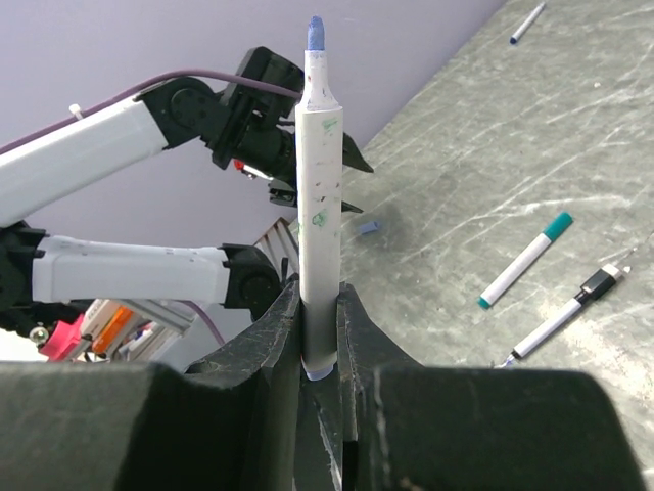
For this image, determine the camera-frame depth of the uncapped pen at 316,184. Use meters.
It's roughly 0.111 meters from the lens.
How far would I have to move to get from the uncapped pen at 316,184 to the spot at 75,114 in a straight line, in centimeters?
It comes to 39.2 centimeters.
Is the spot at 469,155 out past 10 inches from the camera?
yes
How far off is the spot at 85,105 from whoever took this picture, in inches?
The spot at 85,105 sits about 24.6 inches away.
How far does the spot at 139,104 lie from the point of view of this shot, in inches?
14.8 inches, roughly.
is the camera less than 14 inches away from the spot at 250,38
no
